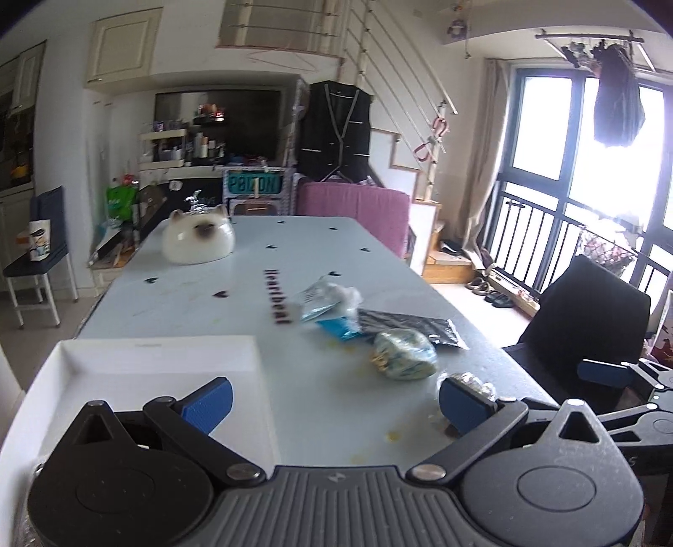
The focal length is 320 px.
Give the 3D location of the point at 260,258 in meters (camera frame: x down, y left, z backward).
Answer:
(-0.111, 0.174, -0.715)

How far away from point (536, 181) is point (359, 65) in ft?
5.65

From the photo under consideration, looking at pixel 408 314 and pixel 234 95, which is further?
pixel 234 95

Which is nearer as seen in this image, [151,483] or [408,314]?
[151,483]

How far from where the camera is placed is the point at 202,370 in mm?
355

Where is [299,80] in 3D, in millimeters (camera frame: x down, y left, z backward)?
(-1362, 214, -1536)

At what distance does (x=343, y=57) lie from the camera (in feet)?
4.95

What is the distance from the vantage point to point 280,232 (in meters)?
0.90

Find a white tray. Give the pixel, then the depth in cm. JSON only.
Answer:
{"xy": [160, 358], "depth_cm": 33.3}

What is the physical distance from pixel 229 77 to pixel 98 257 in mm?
1479

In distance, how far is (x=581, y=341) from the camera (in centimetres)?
88.2

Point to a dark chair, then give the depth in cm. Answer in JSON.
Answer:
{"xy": [589, 324], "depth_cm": 85.3}

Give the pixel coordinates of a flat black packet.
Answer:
(412, 326)

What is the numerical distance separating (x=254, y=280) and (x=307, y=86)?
1605mm

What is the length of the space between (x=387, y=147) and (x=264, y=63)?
0.99 meters

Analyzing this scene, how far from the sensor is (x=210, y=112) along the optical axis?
1.59 meters

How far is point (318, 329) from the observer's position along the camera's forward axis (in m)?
0.48

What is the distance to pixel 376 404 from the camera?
1.159 feet

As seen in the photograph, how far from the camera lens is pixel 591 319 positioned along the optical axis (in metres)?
0.84

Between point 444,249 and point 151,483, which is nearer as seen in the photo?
point 151,483
